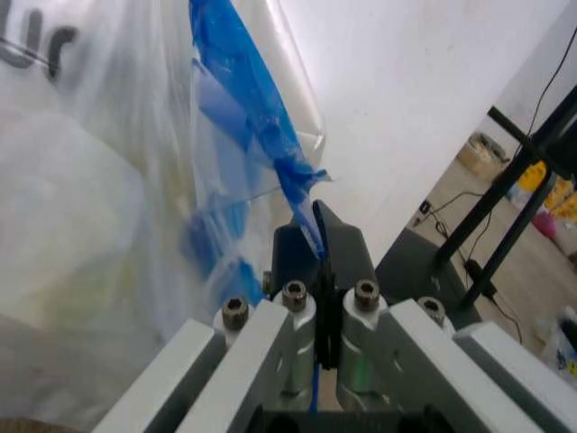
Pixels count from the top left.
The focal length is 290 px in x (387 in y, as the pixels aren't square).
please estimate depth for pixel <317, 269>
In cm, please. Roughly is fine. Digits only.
11

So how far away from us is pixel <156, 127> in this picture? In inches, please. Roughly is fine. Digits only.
10

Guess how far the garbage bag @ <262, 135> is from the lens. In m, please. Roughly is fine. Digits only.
0.13

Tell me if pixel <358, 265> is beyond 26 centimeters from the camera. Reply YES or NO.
NO

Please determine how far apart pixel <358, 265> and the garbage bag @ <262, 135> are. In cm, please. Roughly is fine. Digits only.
6

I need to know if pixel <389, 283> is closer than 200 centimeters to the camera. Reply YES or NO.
YES

